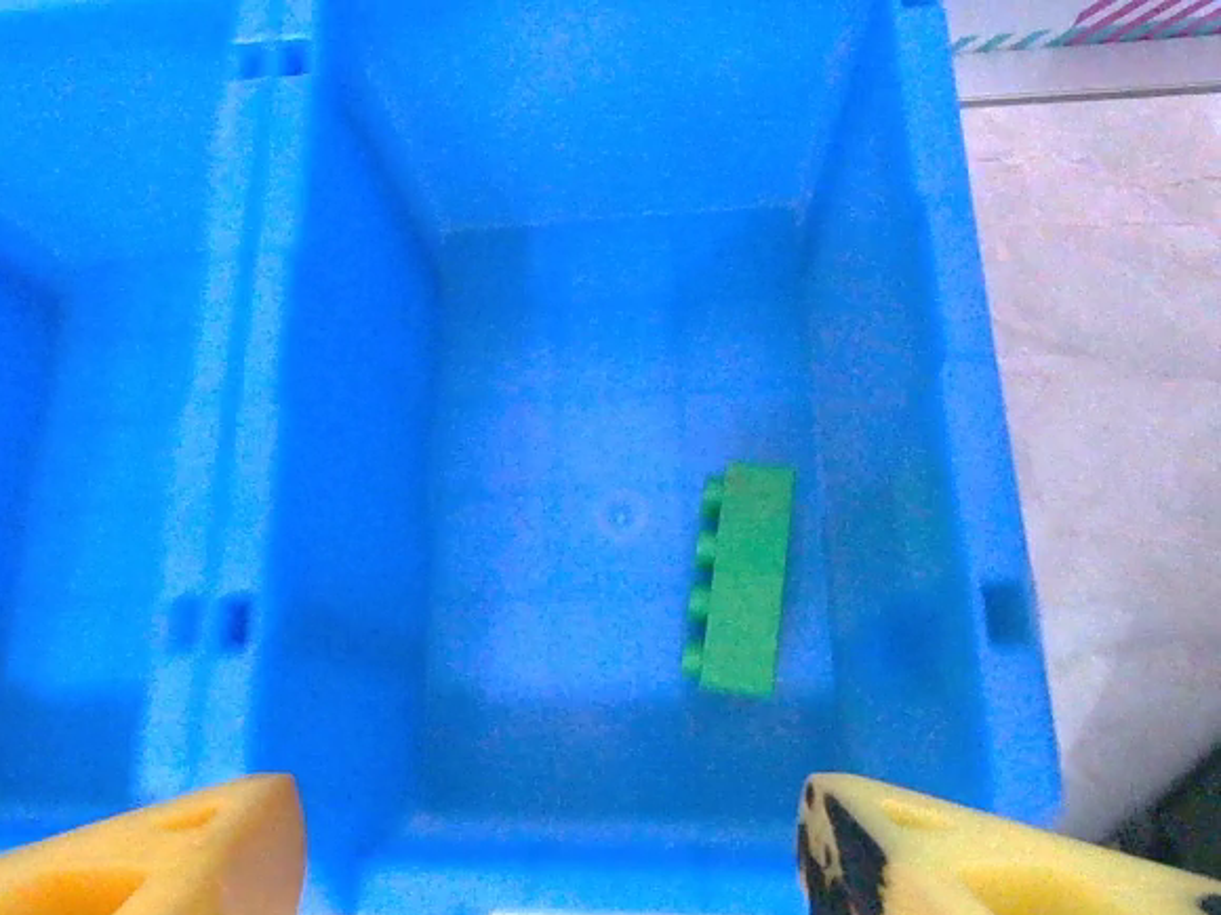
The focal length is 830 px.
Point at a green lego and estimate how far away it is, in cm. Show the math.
Pixel: (746, 503)
Endpoints: (725, 690), (751, 465)
Span in the image = √((751 - 725)² + (690 - 465)²) = 226 px
True span ≈ 6.3 cm
Depth = focal length · true span / span in the image = 830 · 6.3 / 226 = 23.1 cm
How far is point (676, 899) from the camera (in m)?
0.186
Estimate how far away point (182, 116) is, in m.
0.243
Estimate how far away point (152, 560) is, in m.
0.286
